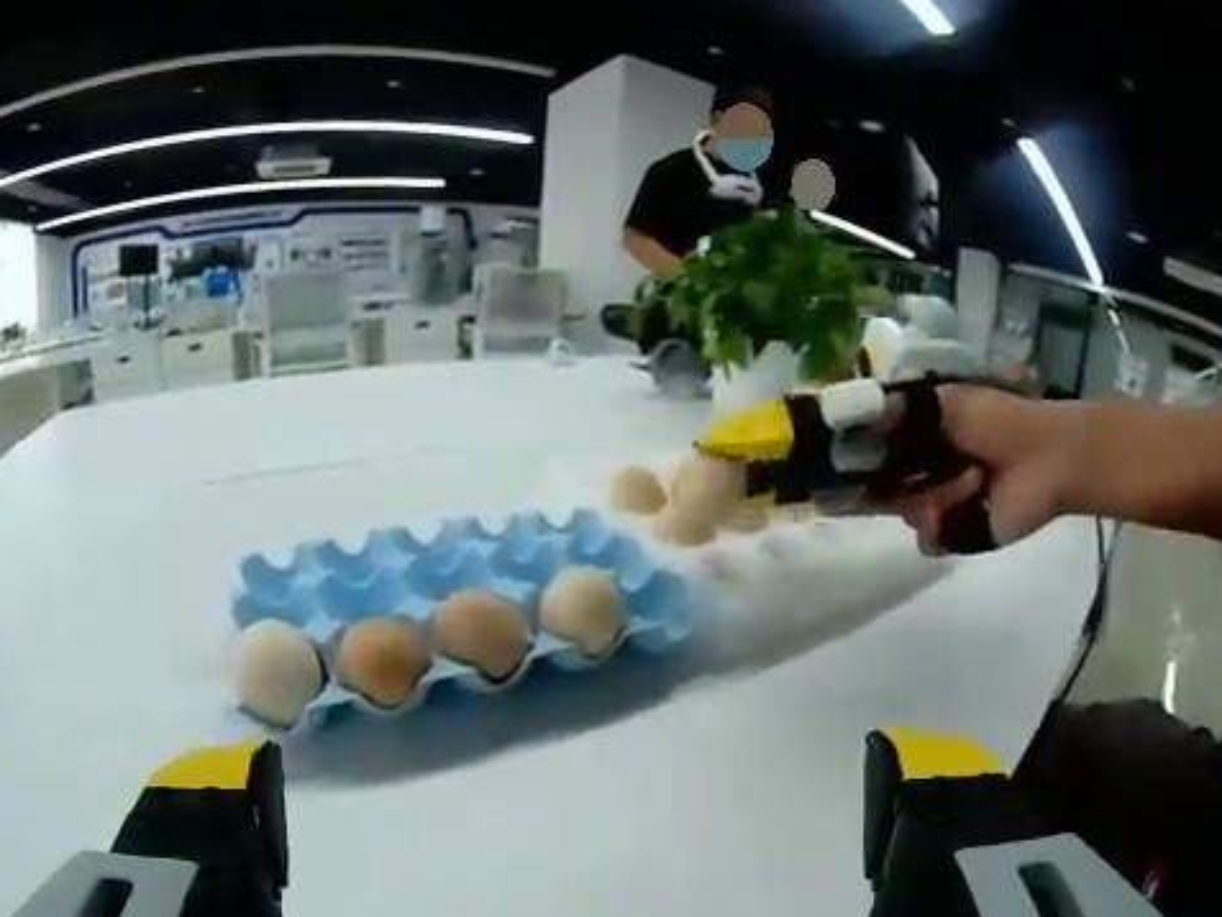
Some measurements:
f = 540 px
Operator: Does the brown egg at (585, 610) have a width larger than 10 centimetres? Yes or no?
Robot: No
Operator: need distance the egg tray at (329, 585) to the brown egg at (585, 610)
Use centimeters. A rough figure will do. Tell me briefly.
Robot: Approximately 14 centimetres.
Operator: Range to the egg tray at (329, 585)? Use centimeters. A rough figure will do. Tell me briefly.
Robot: Depth: 27 centimetres.
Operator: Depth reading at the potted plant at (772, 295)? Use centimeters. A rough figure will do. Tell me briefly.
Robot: Roughly 69 centimetres from the viewpoint.
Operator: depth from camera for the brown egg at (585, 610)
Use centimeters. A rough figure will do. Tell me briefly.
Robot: Depth: 24 centimetres.
